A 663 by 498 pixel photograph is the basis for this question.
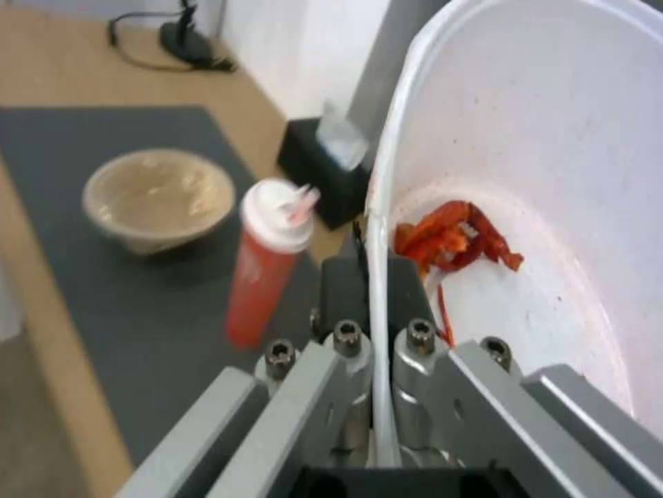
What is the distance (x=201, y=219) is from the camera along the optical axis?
1.818ft

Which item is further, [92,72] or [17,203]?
[92,72]

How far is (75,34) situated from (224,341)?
0.623 m

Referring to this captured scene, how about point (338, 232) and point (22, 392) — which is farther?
point (22, 392)

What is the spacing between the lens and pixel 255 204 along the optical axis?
40.2 centimetres

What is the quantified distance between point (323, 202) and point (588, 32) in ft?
1.966

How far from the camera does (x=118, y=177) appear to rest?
1.630ft

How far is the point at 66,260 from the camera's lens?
0.462 m

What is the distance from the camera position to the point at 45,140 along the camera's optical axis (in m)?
0.544

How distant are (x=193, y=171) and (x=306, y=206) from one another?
287 millimetres

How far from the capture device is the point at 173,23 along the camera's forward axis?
0.894 metres

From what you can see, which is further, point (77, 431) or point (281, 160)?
point (281, 160)

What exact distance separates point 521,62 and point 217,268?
1.620 ft

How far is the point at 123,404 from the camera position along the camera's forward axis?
15.83 inches

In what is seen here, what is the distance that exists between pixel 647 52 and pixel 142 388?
1.685 ft

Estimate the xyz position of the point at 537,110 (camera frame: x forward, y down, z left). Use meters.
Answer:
(0.189, -0.059, -0.116)

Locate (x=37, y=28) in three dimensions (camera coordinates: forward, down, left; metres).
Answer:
(0.664, -0.329, 0.590)

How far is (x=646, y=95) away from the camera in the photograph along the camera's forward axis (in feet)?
0.562

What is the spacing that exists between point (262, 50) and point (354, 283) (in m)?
0.994

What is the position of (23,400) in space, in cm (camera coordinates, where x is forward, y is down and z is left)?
(101.5, 34.9, 94.8)

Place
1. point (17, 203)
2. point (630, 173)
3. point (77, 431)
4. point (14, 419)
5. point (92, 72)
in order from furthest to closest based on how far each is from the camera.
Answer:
point (14, 419) > point (92, 72) > point (17, 203) > point (77, 431) > point (630, 173)

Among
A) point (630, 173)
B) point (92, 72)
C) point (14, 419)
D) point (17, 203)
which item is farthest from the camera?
point (14, 419)

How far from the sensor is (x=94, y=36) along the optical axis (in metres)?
0.729
